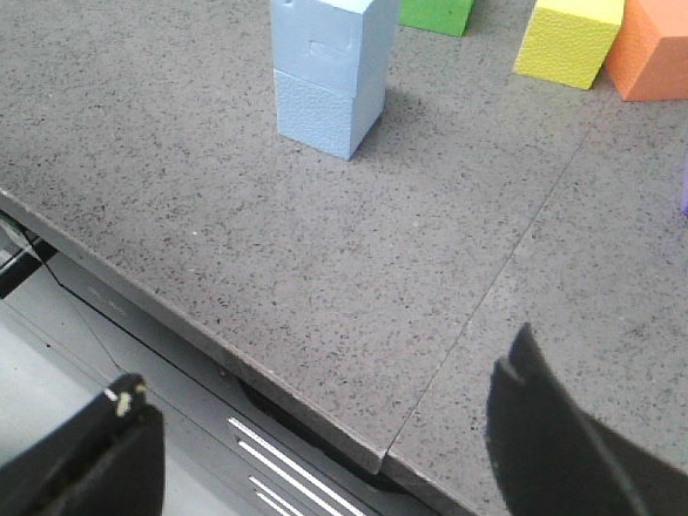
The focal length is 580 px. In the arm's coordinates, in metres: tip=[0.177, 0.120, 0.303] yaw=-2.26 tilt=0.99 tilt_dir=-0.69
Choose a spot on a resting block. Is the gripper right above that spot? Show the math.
Resting block: pixel (577, 19)
Spot straight below the gripper: below the image
Offset right in the image: about 0.192 m
Offset up in the image: about 0.338 m
Image right, in the arm's axes = (cos(yaw), sin(yaw)) = (cos(-2.26), sin(-2.26)) = (-0.636, -0.772)
Image up, in the arm's axes = (-sin(yaw), cos(yaw)) = (0.772, -0.636)
Move = offset right * image right + offset up * image up = 0.192 * (-0.636, -0.772) + 0.338 * (0.772, -0.636) = (0.139, -0.363) m
Target = tip + move = (0.177, 0.120) + (0.139, -0.363) = (0.316, -0.243) m
Length of the move = sqrt(0.139^2 + (-0.363)^2) = 0.389 m
Lined up (within 0.02 m)? 0.389 >= 0.02, so no
